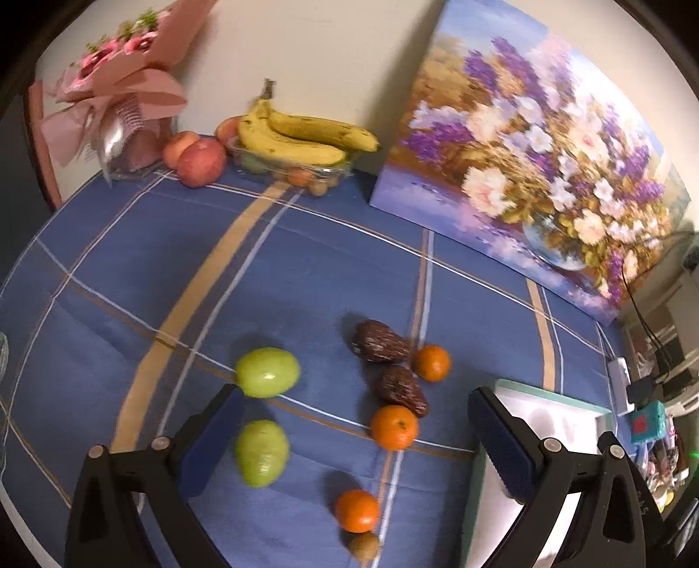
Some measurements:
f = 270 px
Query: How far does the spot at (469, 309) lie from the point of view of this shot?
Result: around 30.5 cm
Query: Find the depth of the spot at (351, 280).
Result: around 28.4 cm
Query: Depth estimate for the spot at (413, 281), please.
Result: around 30.5 cm
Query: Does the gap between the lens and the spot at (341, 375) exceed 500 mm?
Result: no
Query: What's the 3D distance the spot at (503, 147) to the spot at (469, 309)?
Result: around 22.5 cm
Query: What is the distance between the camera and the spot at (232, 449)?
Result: around 17.1 cm
